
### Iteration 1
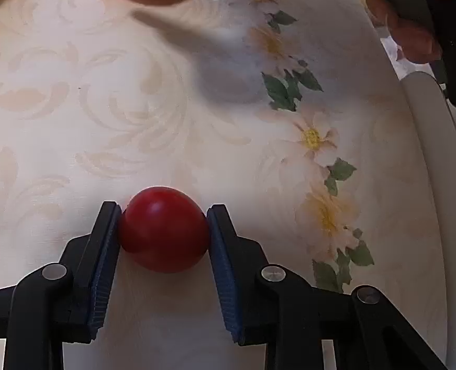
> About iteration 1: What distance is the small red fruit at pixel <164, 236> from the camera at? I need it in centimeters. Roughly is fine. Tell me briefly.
Looks like 11 cm.

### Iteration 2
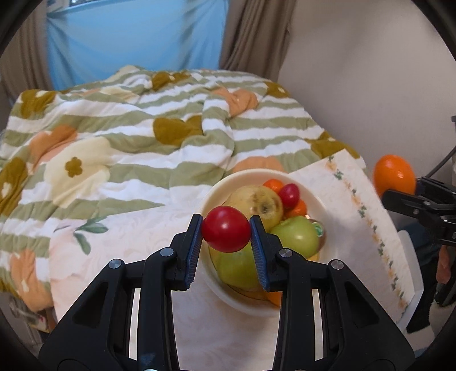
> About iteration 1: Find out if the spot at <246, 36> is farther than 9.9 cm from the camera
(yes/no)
Yes
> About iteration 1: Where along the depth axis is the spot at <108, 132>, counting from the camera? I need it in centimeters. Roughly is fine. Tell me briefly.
Close to 13 cm.
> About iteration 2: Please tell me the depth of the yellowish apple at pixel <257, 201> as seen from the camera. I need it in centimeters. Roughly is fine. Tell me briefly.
18 cm or so.
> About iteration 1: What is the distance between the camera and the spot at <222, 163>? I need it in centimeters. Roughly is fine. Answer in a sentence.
It's roughly 15 cm from the lens.
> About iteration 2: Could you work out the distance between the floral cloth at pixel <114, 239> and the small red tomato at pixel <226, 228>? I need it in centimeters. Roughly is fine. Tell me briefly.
Just about 18 cm.
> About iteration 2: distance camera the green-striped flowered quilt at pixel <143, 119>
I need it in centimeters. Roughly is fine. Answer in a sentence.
I'd say 54 cm.
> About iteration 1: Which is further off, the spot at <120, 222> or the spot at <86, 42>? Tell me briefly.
The spot at <86, 42>, by depth.
